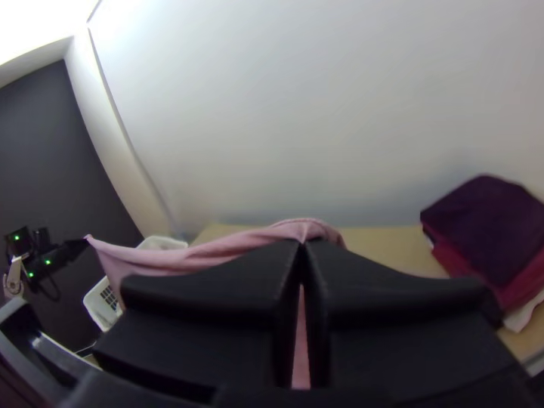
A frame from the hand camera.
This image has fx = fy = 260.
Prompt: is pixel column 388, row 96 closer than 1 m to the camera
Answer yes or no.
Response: Yes

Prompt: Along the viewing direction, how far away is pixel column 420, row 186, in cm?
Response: 64.5 cm

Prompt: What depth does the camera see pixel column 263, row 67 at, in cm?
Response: 66.1 cm

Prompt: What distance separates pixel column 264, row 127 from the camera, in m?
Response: 0.782 m

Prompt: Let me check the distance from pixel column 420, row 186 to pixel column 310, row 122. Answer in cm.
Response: 36.3 cm

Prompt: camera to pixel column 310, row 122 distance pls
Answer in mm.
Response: 697 mm

